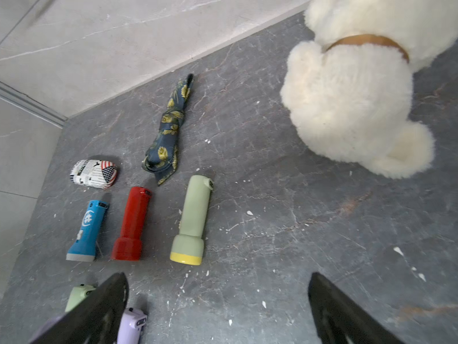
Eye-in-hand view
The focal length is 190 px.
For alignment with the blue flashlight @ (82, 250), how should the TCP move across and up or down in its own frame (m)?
0.267 meters left, 0.202 meters down
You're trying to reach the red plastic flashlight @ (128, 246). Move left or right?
Left
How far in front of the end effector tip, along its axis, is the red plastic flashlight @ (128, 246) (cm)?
17.1 centimeters
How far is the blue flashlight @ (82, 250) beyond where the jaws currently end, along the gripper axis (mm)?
204 millimeters
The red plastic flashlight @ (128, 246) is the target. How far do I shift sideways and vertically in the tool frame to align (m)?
0.155 meters left, 0.158 meters down
